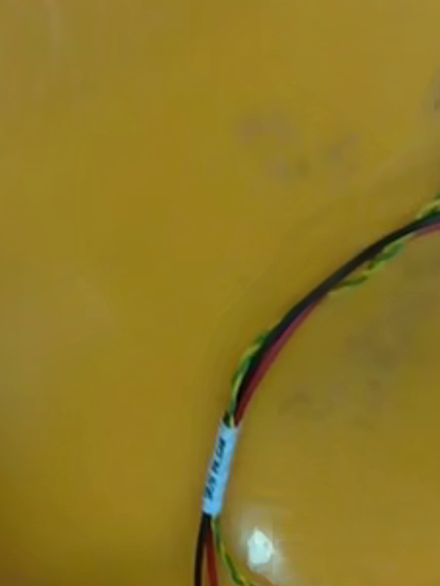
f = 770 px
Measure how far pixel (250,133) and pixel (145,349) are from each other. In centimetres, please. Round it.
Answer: About 5 centimeters apart.
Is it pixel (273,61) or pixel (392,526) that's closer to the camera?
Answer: The nearer one is pixel (273,61).
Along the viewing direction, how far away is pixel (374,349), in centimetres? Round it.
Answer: 17 centimeters from the camera.
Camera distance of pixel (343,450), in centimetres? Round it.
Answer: Looks like 18 centimeters.
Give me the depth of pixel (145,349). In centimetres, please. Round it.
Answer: 17 centimeters.
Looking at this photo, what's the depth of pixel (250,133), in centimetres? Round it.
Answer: 15 centimeters or so.
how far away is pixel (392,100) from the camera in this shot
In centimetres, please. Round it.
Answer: Roughly 15 centimeters.
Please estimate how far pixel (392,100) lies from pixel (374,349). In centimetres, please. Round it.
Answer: About 5 centimeters apart.
